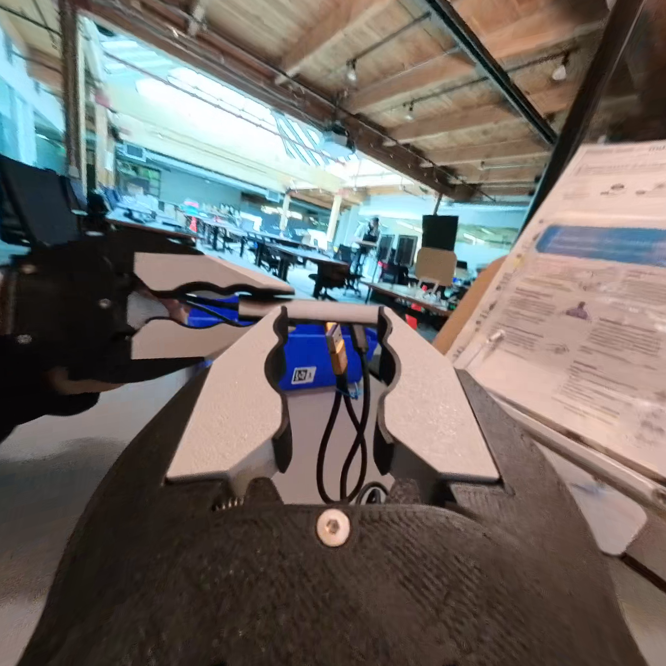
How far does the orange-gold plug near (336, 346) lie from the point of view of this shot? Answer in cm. 16.0 centimeters.
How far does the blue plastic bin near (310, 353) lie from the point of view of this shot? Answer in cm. 43.8 centimeters.
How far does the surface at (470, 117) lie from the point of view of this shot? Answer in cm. 444.2 centimeters.
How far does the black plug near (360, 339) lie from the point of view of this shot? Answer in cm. 19.7 centimeters.
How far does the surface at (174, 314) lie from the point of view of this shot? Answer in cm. 22.3 centimeters.
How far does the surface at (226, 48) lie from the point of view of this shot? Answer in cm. 410.9 centimeters.
